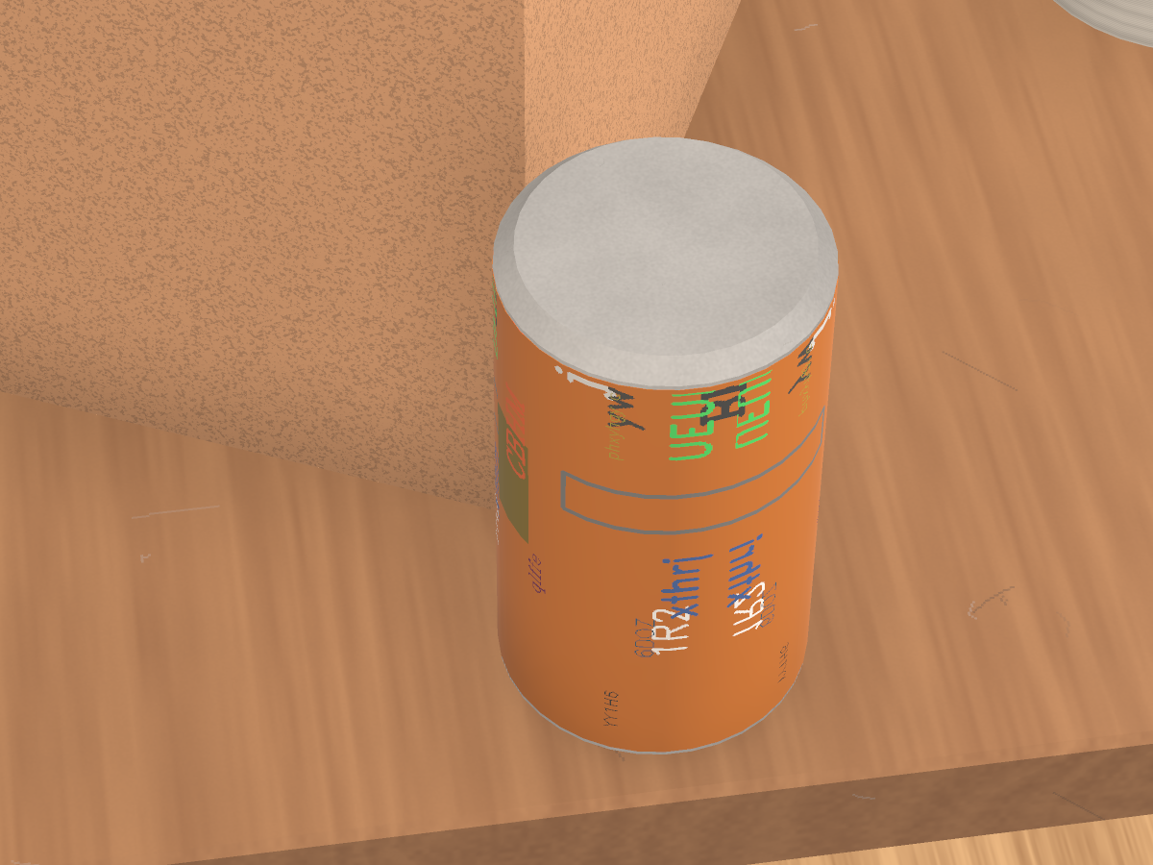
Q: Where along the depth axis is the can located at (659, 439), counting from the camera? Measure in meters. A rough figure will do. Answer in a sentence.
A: Relative to the camera, the can located at (659, 439) sits at a depth of 0.70m.
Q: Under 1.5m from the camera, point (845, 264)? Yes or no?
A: yes
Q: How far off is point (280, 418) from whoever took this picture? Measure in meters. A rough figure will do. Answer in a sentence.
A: Along the camera's viewing axis, point (280, 418) is 0.83m out.
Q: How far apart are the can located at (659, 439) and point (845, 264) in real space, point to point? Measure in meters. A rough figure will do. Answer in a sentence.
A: From the can located at (659, 439) to point (845, 264) it is 0.18m.
